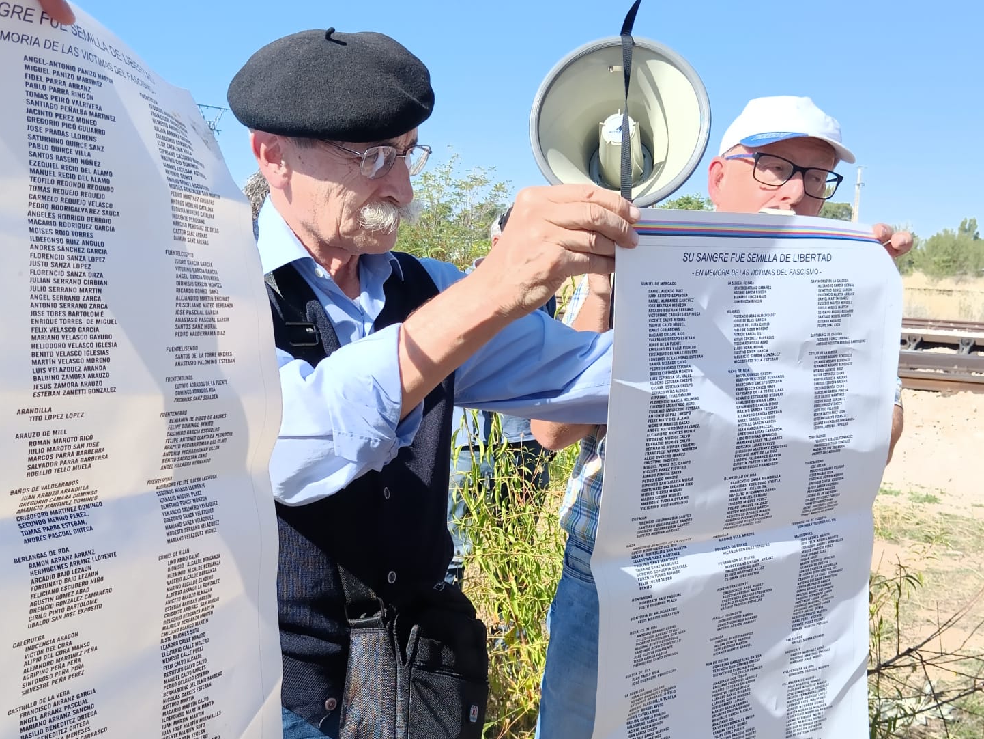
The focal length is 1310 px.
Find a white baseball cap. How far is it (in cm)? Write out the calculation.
Position in the image: (783, 126)
Endpoints: (732, 121), (841, 130)
Apparent size = √((841 - 732)² + (130 - 121)²) = 109 px
Actual size ≈ 14.8 cm
Depth = focal length · actual size / apparent size = 1310 · 14.8 / 109 = 177.9 cm
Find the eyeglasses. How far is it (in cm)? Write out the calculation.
Position in the image: (787, 170)
Endpoints: (728, 156), (836, 188)
Apparent size = √((836 - 728)² + (188 - 156)²) = 113 px
Actual size ≈ 15.6 cm
Depth = focal length · actual size / apparent size = 1310 · 15.6 / 113 = 180.8 cm
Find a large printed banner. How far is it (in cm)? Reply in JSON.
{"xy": [735, 546], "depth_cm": 146.9}
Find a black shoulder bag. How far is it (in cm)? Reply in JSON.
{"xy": [403, 639], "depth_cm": 144.2}
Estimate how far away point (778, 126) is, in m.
1.764
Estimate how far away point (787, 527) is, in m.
1.525
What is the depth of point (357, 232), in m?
1.415
